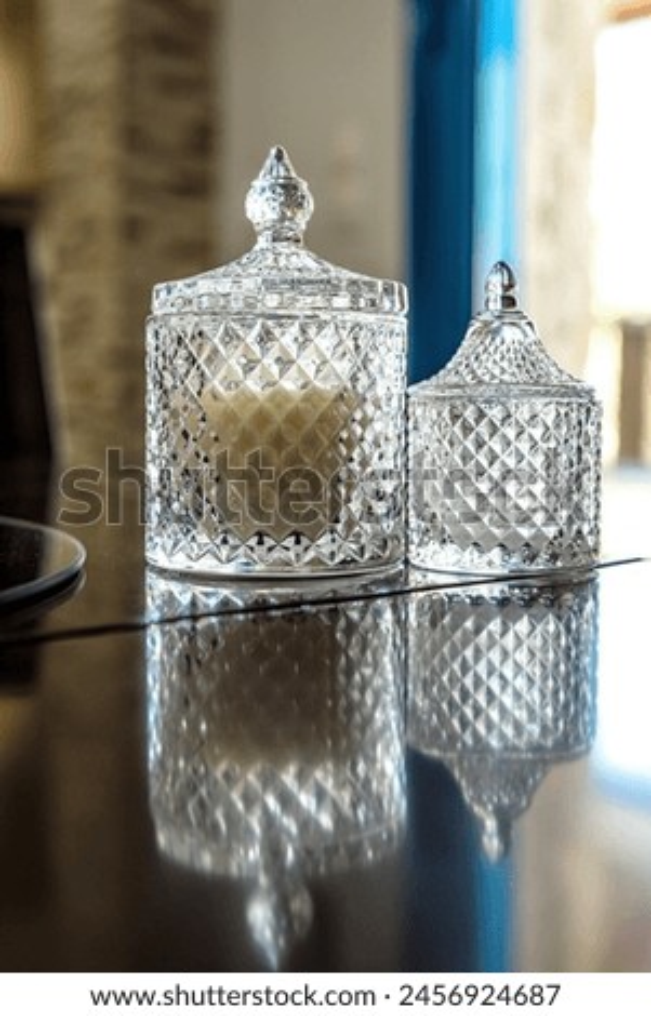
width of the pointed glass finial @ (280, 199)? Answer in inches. It measures about 0.9 in.
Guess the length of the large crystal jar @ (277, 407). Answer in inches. I'd put the large crystal jar @ (277, 407) at 5.5 in.
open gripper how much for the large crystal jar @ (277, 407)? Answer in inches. Around 3.4 in, I'd say.
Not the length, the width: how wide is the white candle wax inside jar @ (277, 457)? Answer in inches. Just about 2.2 in.
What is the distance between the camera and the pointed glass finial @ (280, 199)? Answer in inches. Around 27.0 in.
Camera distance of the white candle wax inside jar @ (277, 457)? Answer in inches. Its depth is about 25.3 in.
